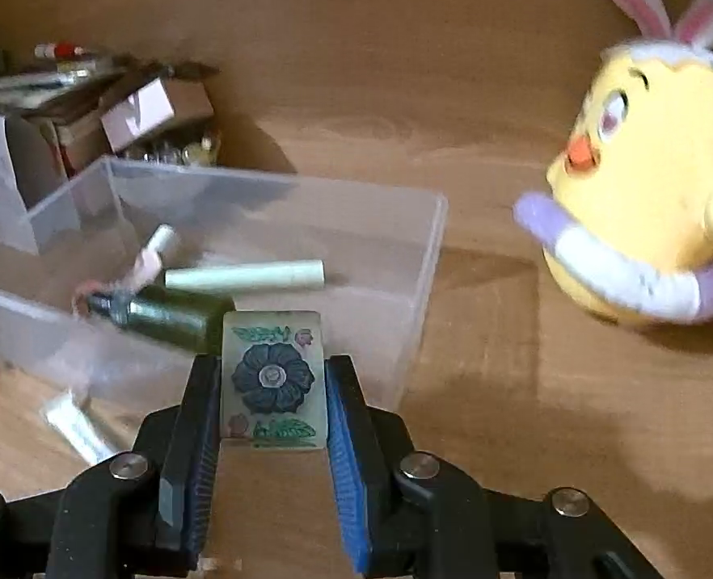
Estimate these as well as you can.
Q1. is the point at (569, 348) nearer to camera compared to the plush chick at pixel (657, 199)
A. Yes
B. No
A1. B

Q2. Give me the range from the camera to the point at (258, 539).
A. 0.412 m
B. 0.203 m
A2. B

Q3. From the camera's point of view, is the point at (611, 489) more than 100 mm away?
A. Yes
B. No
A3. A

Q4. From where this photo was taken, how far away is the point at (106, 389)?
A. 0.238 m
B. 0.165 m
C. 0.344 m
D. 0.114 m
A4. A

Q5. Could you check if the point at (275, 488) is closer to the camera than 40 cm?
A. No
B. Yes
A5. B

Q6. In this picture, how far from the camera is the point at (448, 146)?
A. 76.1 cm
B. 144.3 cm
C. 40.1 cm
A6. C

